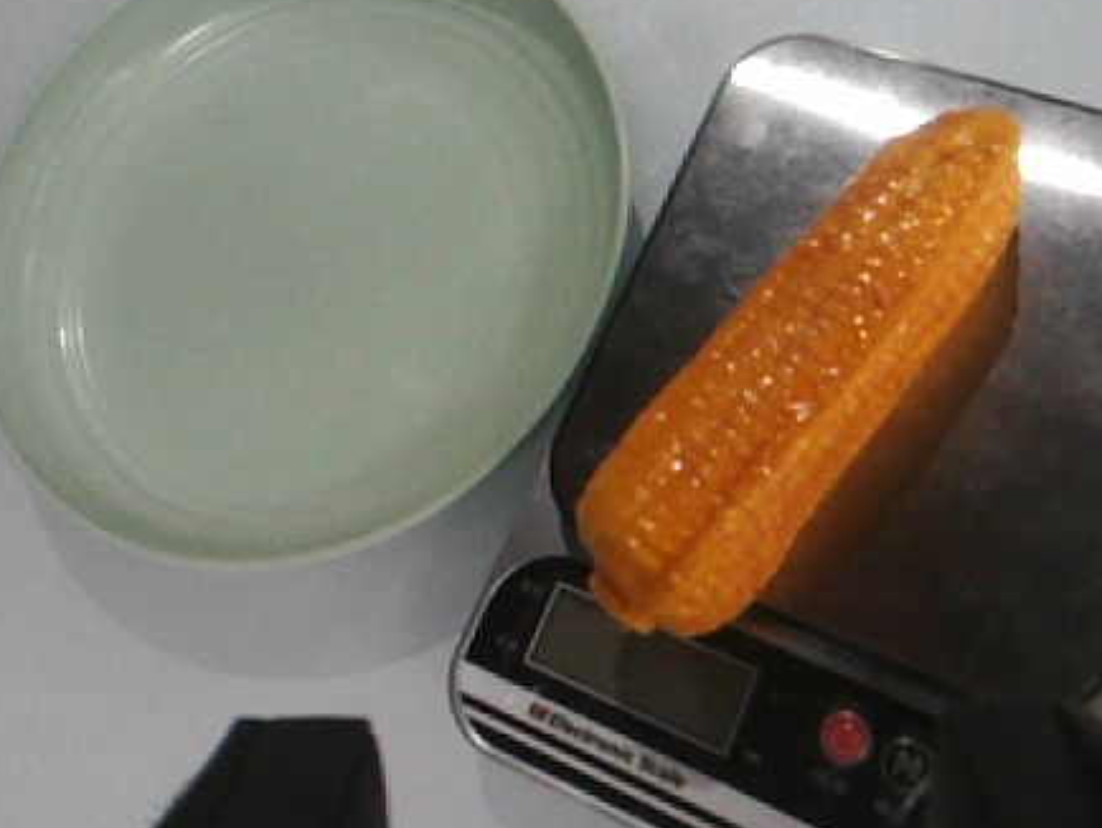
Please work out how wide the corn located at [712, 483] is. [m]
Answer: 0.039 m
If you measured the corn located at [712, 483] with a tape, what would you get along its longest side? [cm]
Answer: 13.6 cm
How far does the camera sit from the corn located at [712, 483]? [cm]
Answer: 25.2 cm
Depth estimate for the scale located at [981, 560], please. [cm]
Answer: 27.5 cm
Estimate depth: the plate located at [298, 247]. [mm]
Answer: 370 mm
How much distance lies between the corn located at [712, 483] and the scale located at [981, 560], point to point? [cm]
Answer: 6.7 cm
